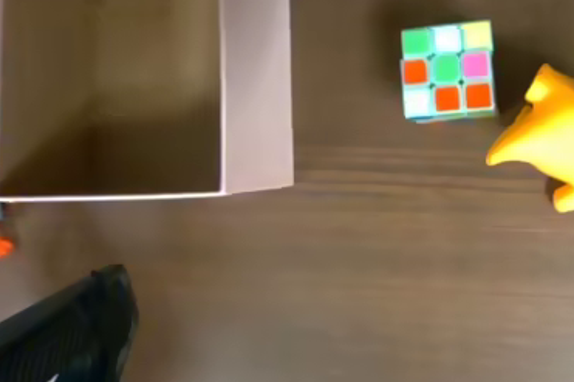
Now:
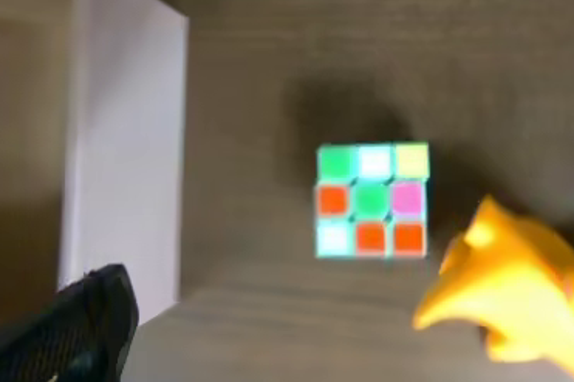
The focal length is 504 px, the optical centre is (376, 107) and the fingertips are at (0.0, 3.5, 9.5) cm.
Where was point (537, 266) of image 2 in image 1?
out of view
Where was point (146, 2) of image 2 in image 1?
out of view
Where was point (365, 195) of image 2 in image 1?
[441, 65]
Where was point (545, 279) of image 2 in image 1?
out of view
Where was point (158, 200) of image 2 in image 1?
[277, 97]
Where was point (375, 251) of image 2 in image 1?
[451, 110]
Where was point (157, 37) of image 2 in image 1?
out of view
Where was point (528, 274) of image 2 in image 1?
out of view
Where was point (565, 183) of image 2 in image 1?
out of view
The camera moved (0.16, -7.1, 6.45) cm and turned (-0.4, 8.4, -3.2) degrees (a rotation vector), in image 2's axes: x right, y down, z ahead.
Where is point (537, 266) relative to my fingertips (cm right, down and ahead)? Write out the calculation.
Match in image 1: out of view, so can't triangulate
Depth: about 23.5 cm
Right of the camera = (x - centre x) * depth / focal length = (537 - 376) * 23.5 / 504 = 7.5 cm
Down from the camera = (y - centre y) * depth / focal length = (266 - 107) * 23.5 / 504 = 7.4 cm
Offset = (right, down, depth) - fingertips = (7.5, 7.4, 23.5) - (0.0, 3.5, 9.5) = (7.5, 3.9, 14.0) cm
Would the fingertips close on that exact spot? no
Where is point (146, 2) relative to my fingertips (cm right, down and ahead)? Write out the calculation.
Match in image 1: out of view, so can't triangulate
Depth: about 27.9 cm
Right of the camera = (x - centre x) * depth / focal length = (146 - 376) * 27.9 / 504 = -12.7 cm
Down from the camera = (y - centre y) * depth / focal length = (2 - 107) * 27.9 / 504 = -5.8 cm
Offset = (right, down, depth) - fingertips = (-12.7, -5.8, 27.9) - (0.0, 3.5, 9.5) = (-12.7, -9.3, 18.4) cm
Would the fingertips close on that exact spot? no
